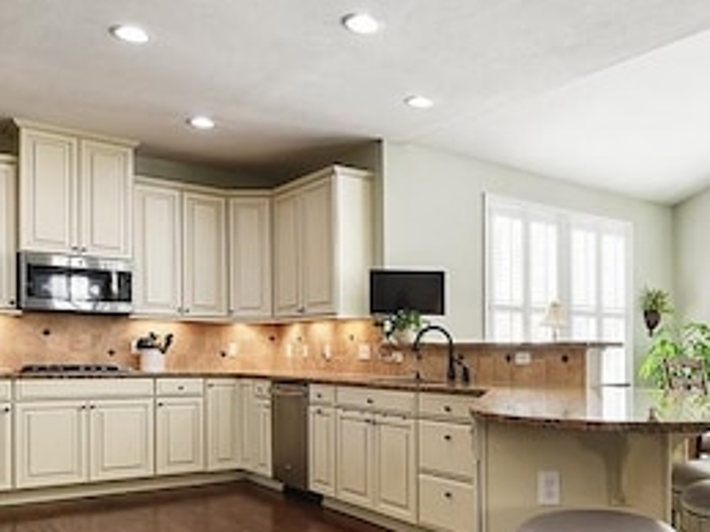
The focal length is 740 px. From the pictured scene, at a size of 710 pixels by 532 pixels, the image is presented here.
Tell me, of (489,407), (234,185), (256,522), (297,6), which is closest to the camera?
(489,407)

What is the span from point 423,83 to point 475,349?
1.63 m

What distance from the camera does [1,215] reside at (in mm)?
5613

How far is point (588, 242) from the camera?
7.17 meters

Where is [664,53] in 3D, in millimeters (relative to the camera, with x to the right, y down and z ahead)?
(2263, -1518, 5242)

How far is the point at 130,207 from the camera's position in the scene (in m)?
5.96

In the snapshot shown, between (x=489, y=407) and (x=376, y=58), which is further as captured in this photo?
(x=376, y=58)

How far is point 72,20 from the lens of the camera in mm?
3897

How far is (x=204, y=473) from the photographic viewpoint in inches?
232

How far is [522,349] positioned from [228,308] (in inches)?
124

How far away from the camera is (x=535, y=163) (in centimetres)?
662

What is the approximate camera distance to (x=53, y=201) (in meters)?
5.69

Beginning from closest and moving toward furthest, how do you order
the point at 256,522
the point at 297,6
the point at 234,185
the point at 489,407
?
the point at 489,407, the point at 297,6, the point at 256,522, the point at 234,185

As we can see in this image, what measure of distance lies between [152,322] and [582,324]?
3956 millimetres

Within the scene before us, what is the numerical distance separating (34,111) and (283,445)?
2.80m

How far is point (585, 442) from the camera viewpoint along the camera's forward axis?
2385 mm

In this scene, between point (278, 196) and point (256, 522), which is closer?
point (256, 522)

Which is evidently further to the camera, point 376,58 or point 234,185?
point 234,185

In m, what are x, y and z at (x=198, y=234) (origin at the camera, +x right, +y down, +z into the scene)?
(-1.24, -0.22, 6.40)

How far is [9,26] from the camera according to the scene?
4002 millimetres

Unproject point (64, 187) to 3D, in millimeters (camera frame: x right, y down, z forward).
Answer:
(-2026, -519, 5729)

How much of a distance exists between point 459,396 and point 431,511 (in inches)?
26.8

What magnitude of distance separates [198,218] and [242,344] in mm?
1213
